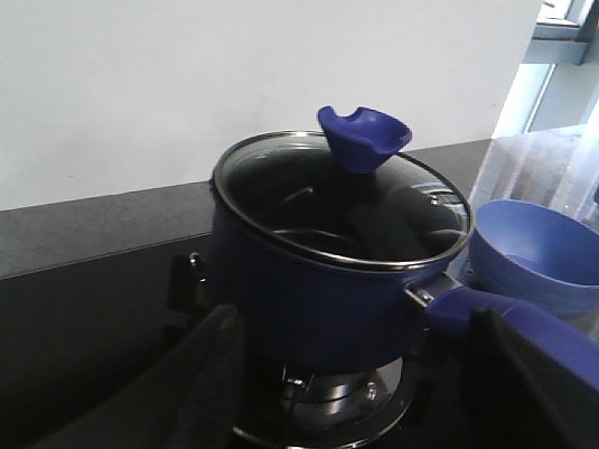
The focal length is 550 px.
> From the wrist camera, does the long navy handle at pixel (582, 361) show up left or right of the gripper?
Confirmed: right.
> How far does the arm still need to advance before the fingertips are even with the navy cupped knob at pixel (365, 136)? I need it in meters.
0.239 meters or so.
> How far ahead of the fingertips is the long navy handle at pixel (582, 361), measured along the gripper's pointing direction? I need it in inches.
That'd be 3.4 inches.
